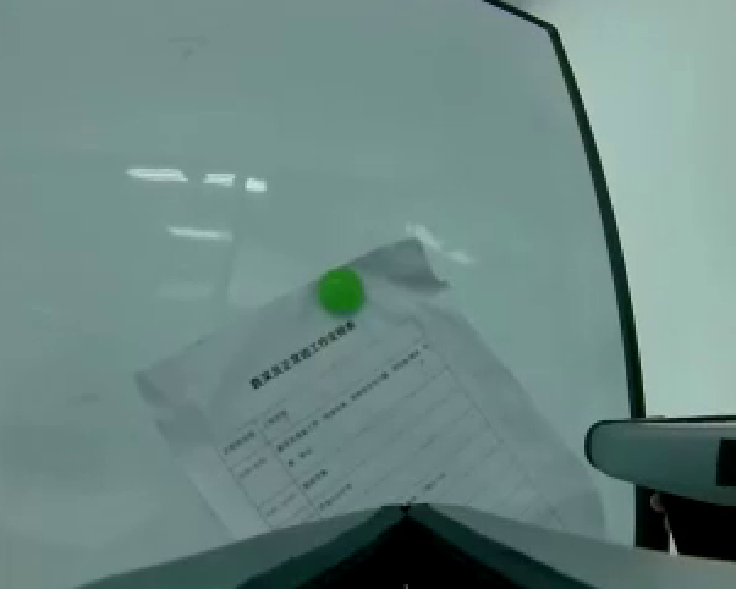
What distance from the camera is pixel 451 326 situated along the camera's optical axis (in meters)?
0.265

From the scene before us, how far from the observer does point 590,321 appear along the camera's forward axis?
303 millimetres

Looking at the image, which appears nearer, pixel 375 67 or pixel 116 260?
pixel 116 260

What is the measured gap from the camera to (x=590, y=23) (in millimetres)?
986

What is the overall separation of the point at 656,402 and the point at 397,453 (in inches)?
28.10

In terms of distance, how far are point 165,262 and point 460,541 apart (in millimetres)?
235

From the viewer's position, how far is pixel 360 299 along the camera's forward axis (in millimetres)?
254

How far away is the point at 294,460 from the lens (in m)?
0.208

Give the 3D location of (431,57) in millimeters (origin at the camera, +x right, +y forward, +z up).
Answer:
(66, 367, 261)

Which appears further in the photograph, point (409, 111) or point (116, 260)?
point (409, 111)

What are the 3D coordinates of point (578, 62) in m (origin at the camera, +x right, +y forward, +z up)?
(0.689, 1.033, 0.800)

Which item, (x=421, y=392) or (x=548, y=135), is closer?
(x=421, y=392)

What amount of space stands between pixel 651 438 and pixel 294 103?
0.337 meters

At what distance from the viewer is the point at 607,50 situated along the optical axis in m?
0.915

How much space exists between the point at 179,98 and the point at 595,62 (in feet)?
4.106

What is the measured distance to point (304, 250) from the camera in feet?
0.845

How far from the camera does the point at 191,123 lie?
0.270 metres
